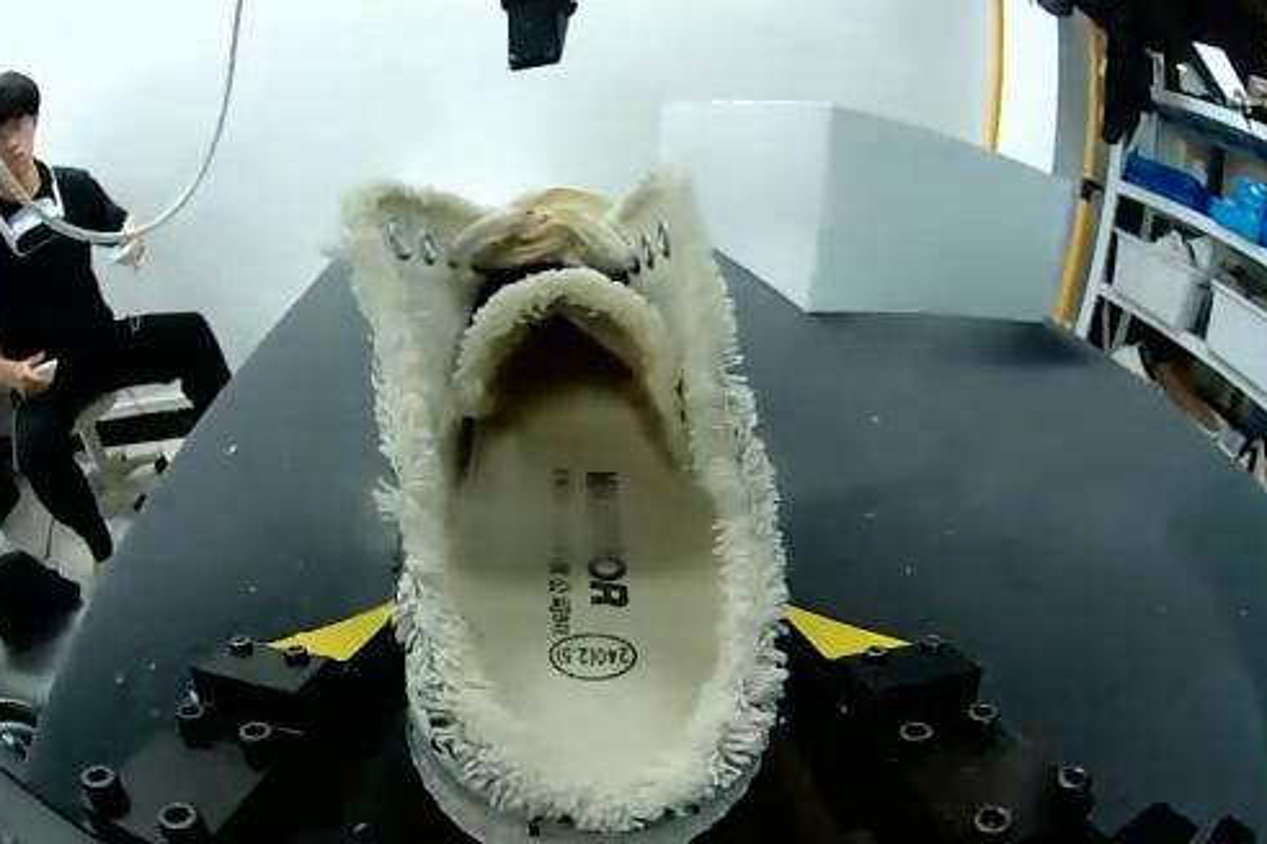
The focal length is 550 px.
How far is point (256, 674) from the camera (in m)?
0.07
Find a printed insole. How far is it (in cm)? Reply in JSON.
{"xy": [584, 579], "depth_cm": 11.6}
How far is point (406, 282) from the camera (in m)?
0.12
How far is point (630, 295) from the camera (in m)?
0.12
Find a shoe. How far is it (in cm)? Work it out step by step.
Pixel: (574, 651)
Edge pixels: (399, 541), (776, 492)
Apparent size = sqrt((776 - 399)**2 + (541 - 492)**2) = 380 px
Physical size ~ 6.7 cm
Distance from the camera = focal length * physical size / apparent size = 550 * 6.7 / 380 = 9.7 cm
